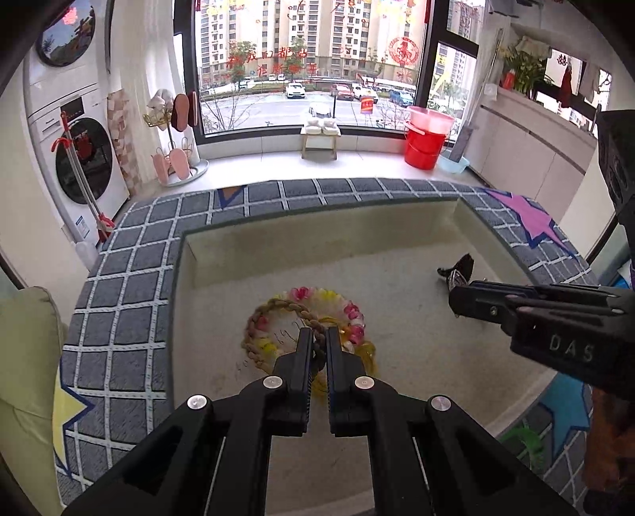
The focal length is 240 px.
| 3D distance between point (x=356, y=413) and point (x=313, y=83) (mm) | 1934 |
| sensor-to-point (x=462, y=295) distance (mm) | 134 |
| point (x=313, y=83) observed depth (mm) | 1391 |
| camera-to-point (x=285, y=260) distance (mm) | 202 |
| point (x=162, y=232) depth from viewpoint (mm) | 227 |
| spatial distance point (x=241, y=362) to point (x=462, y=295) (mm) | 146 |
| point (x=397, y=259) or point (x=356, y=413) farther away | point (x=397, y=259) |
| point (x=241, y=362) distance to camera (mm) | 144 |
